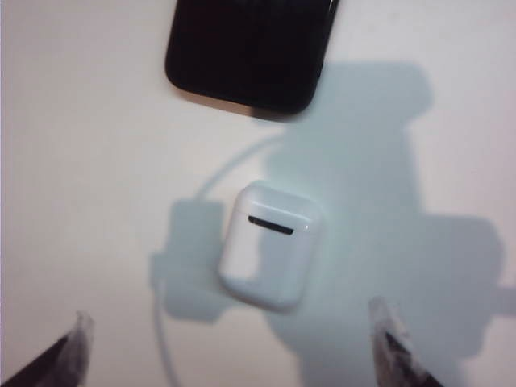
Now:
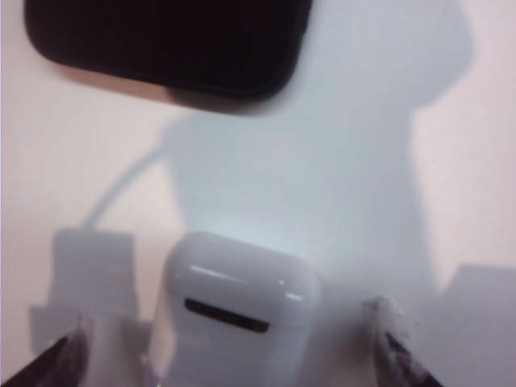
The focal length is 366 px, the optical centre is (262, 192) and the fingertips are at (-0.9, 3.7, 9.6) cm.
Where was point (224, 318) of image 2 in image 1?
[268, 228]
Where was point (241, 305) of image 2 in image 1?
[278, 220]
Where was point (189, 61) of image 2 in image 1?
[258, 91]
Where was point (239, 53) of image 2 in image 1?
[284, 87]
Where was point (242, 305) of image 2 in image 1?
[278, 220]
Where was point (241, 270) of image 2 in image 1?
[279, 203]
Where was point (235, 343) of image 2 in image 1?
[273, 242]
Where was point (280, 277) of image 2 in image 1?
[299, 207]
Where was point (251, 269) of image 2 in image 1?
[284, 203]
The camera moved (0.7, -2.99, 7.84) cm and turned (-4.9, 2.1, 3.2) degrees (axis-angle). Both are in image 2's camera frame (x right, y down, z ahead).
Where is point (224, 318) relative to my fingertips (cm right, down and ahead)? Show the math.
Same point in image 1: (268, 228)
Lens distortion: small
Without the rotation = (268, 228) rotated by (4.9, -2.1, -3.2) degrees = (256, 197)
Shift in y = 197 - 318 = -121 px
Pixels from centre = 197 - 192 = 5 px
Depth = (focal length * move down - pixels from centre * move ahead) / shift = (366 * (-2.99) - 5 * 7.84) / (-121) = (-1094.34 - 39.2) / (-121) = -1133.54 / (-121) = 9.4 cm
Right of the camera = (x - centre x) * depth / focal length = (224 - 262) * 9.4 / 366 = -1.0 cm
Down from the camera = (y - centre y) * depth / focal length = (318 - 192) * 9.4 / 366 = 3.2 cm
Offset = (right, down, depth) - fingertips = (-1.0, 3.2, 9.4) - (-0.9, 3.7, 9.6) = (-0.1, -0.5, -0.2) cm
Between the fingers? yes
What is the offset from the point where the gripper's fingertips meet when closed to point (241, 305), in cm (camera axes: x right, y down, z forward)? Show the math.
Same point in image 1: (278, 220)
Lens distortion: small
Without the rotation = (278, 220) rotated by (4.9, -2.1, -3.2) degrees = (265, 188)
Shift in y = 188 - 305 = -117 px
Pixels from centre = 188 - 192 = -4 px
Depth = (focal length * move down - pixels from centre * move ahead) / shift = (366 * (-2.99) - (-4) * 7.84) / (-117) = (-1094.34 - (-31.36)) / (-117) = -1062.98 / (-117) = 9.1 cm
Right of the camera = (x - centre x) * depth / focal length = (241 - 262) * 9.1 / 366 = -0.5 cm
Down from the camera = (y - centre y) * depth / focal length = (305 - 192) * 9.1 / 366 = 2.8 cm
Offset = (right, down, depth) - fingertips = (-0.5, 2.8, 9.1) - (-0.9, 3.7, 9.6) = (0.4, -0.9, -0.5) cm
Between the fingers? maybe
